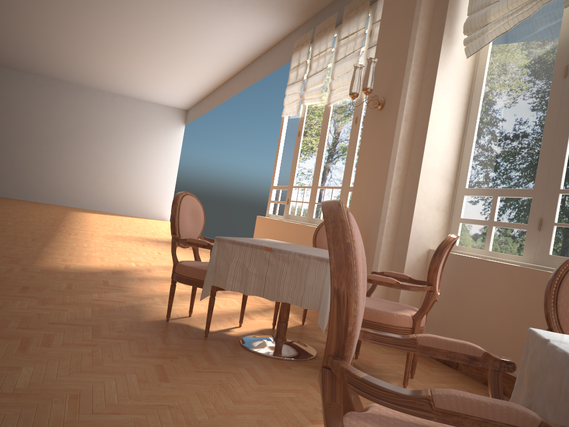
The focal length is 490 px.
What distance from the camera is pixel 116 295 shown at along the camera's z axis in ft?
13.3

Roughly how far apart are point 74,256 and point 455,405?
571cm

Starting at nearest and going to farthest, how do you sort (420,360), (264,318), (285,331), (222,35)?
1. (285,331)
2. (420,360)
3. (264,318)
4. (222,35)

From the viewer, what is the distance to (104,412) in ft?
6.33

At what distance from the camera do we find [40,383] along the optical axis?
2.10m

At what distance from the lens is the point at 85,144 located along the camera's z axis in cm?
1637

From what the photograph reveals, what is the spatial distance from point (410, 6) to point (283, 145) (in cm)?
390

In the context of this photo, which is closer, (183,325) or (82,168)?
(183,325)

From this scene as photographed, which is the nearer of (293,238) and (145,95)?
(293,238)

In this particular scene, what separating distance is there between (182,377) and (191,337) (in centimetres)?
74

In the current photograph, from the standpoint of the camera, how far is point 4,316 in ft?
9.74

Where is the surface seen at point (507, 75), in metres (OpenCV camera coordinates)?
(1.64, -1.06, 3.63)

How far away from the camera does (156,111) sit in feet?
56.2

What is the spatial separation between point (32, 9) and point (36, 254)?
637 cm

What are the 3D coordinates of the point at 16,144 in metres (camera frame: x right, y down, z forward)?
(-8.49, -2.37, 15.64)

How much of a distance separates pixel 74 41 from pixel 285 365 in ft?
35.2

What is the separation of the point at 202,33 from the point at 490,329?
7921 millimetres

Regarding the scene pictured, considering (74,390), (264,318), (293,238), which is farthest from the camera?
(293,238)

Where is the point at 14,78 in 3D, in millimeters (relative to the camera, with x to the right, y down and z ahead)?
(-8499, -4442, 15491)

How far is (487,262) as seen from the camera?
131 inches

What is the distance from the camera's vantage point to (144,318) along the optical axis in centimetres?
346

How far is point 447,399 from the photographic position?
2.72 ft

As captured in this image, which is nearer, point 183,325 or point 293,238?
point 183,325
